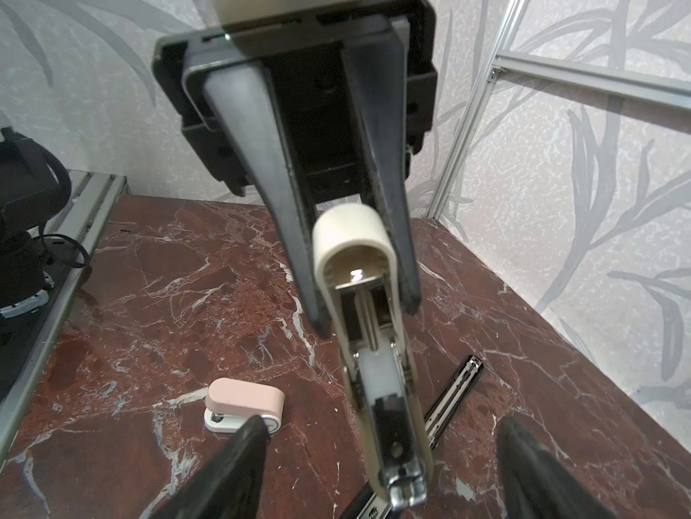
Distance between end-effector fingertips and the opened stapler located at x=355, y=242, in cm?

5.9 cm

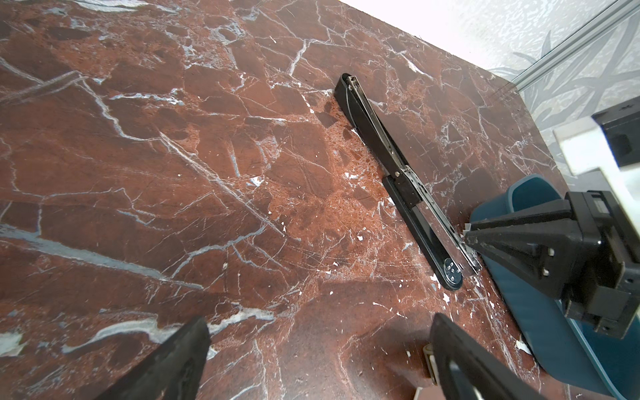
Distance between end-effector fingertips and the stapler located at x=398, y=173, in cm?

22.3 cm

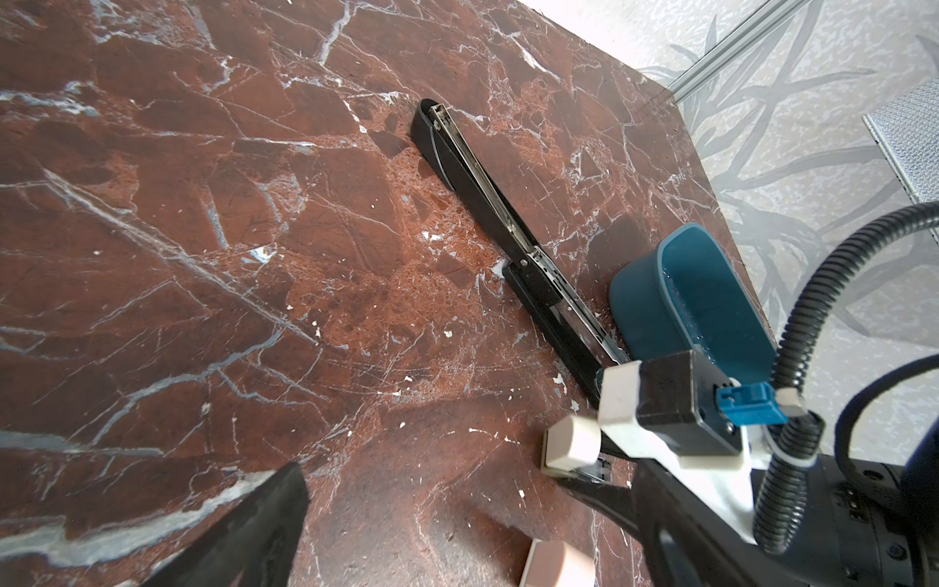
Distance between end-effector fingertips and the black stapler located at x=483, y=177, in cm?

22.0 cm

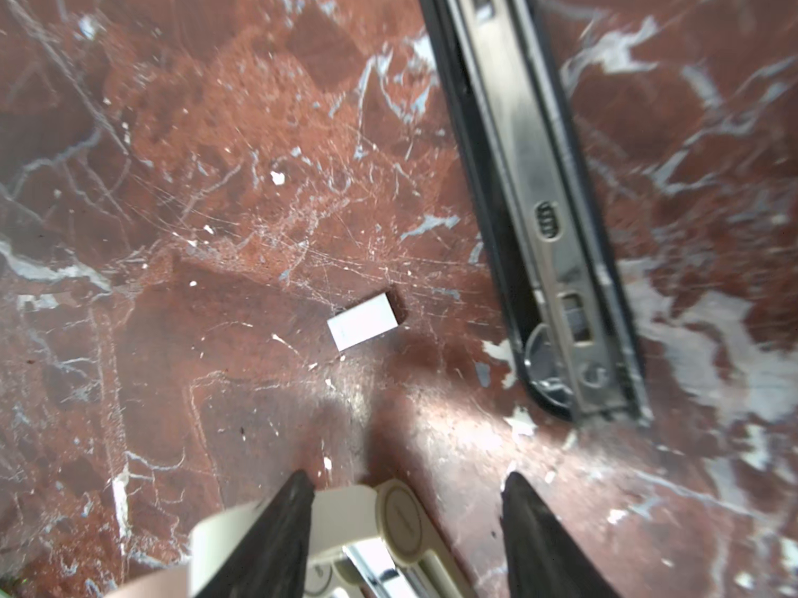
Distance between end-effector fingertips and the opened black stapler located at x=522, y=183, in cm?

8.0 cm

